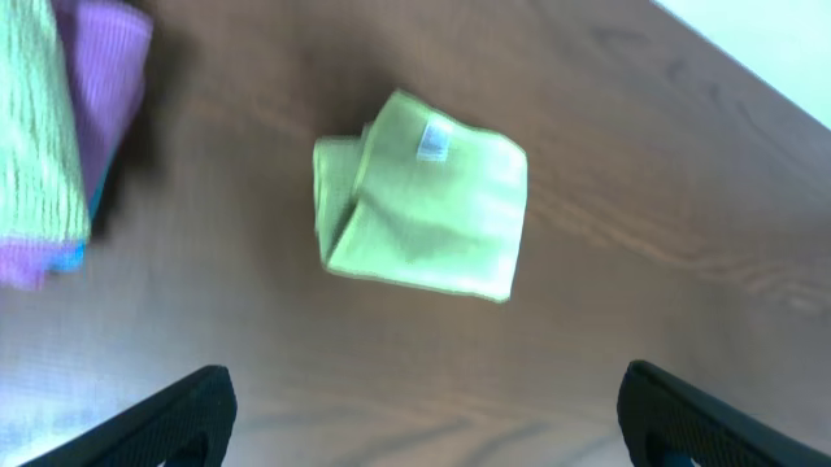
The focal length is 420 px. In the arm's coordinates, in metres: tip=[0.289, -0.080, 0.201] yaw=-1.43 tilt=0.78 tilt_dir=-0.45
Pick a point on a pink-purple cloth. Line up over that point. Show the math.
Pink-purple cloth: pixel (105, 30)
Spot straight below the gripper: (262, 330)
Offset right in the picture ~ -0.090 m
Offset up in the picture ~ 0.138 m
Picture right, in the arm's axes = (cos(yaw), sin(yaw)) = (cos(-1.43), sin(-1.43)) = (0.140, -0.990)
Picture up, in the arm's axes = (-sin(yaw), cos(yaw)) = (0.990, 0.140)
Move = offset right * picture right + offset up * picture up = -0.090 * (0.140, -0.990) + 0.138 * (0.990, 0.140) = (0.124, 0.108) m
Target = tip + move = (0.289, -0.080) + (0.124, 0.108) = (0.413, 0.028) m
Length of the move = sqrt(0.124**2 + 0.108**2) = 0.164 m
Lined up before moving (within 0.02 m)? 0.164 >= 0.02, so no
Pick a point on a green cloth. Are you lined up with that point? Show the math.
Green cloth: pixel (420, 201)
Spot straight below the gripper: (262, 330)
Offset right in the picture ~ 0.093 m
Offset up in the picture ~ 0.090 m
Picture right, in the arm's axes = (cos(yaw), sin(yaw)) = (cos(-1.43), sin(-1.43)) = (0.140, -0.990)
Picture up, in the arm's axes = (-sin(yaw), cos(yaw)) = (0.990, 0.140)
Move = offset right * picture right + offset up * picture up = 0.093 * (0.140, -0.990) + 0.090 * (0.990, 0.140) = (0.102, -0.079) m
Target = tip + move = (0.289, -0.080) + (0.102, -0.079) = (0.391, -0.159) m
Length of the move = sqrt(0.102**2 + (-0.079)**2) = 0.129 m
Lined up (within 0.02 m)? 0.129 >= 0.02, so no
